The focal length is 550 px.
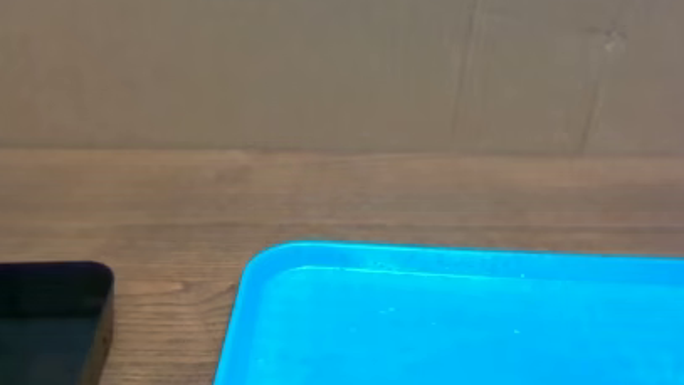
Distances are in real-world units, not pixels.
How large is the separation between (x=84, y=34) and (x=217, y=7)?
146 millimetres

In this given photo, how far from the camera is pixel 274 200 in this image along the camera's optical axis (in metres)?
0.508

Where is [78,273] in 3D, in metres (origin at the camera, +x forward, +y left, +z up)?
(0.333, 0.170, -0.052)

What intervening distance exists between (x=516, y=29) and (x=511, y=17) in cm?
1.3

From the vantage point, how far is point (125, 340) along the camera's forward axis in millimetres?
335

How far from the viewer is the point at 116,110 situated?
59.6cm

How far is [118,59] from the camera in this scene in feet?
1.875

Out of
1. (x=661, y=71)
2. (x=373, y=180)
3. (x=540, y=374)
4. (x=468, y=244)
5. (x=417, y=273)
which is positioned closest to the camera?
(x=540, y=374)

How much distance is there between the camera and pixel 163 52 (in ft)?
1.876

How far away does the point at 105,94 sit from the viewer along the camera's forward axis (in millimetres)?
587

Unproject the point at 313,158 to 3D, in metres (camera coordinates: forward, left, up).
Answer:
(0.599, 0.033, 0.036)

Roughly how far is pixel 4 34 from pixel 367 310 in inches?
19.14

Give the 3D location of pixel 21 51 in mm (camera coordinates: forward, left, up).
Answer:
(560, 346, 153)

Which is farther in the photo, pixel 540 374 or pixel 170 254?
pixel 170 254

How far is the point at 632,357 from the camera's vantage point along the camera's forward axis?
0.348 metres

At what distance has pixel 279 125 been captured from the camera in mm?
615

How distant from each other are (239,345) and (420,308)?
128 mm

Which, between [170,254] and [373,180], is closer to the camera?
[170,254]

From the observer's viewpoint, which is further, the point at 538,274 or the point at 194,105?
the point at 194,105

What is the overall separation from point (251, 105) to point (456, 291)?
1.055 feet

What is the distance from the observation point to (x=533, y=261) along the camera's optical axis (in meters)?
0.417

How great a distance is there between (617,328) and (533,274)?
0.066m

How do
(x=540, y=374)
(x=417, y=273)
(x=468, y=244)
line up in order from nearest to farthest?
(x=540, y=374) < (x=417, y=273) < (x=468, y=244)
